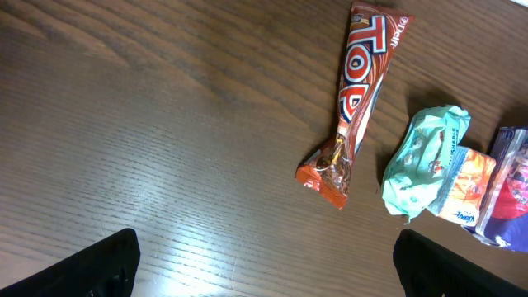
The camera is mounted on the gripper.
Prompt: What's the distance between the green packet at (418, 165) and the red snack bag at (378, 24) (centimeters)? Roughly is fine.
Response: The distance is about 13 centimeters.

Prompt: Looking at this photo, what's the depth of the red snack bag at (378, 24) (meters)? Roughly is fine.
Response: I'd estimate 0.21 meters.

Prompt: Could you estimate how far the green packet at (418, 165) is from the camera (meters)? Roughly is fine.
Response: The depth is 0.24 meters.

